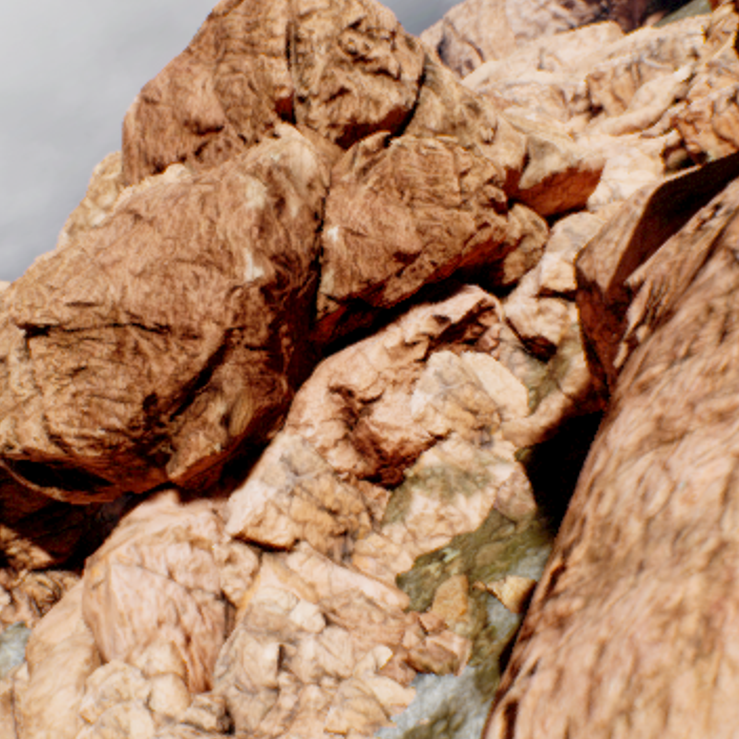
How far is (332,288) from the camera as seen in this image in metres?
42.0

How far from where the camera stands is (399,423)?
41.1 meters

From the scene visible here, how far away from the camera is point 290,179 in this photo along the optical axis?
4065 cm

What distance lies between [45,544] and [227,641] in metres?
41.1

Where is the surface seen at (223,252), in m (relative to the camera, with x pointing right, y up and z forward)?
(-7.82, 6.25, 34.78)

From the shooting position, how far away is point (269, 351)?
37560 mm

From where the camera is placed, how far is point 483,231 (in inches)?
1788

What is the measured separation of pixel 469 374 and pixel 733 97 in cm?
2677

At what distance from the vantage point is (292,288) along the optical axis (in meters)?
38.6

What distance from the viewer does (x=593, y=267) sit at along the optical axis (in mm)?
26548

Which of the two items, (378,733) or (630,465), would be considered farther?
(378,733)

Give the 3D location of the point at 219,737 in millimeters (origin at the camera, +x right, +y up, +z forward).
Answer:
(-6371, -15314, 28069)

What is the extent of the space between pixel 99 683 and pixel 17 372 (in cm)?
1666

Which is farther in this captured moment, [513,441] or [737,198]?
[513,441]

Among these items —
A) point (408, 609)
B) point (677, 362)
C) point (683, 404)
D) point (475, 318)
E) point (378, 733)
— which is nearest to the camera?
point (683, 404)

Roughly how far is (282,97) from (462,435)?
24310 millimetres

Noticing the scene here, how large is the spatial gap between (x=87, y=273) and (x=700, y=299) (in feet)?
104

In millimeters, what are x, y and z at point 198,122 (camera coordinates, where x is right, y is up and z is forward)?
(-11717, 16849, 44141)

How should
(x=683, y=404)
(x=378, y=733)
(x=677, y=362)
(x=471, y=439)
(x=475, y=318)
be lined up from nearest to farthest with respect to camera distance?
(x=683, y=404)
(x=677, y=362)
(x=378, y=733)
(x=471, y=439)
(x=475, y=318)

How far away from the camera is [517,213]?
160ft

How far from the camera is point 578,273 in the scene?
28.4m

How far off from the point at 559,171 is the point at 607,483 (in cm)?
4227
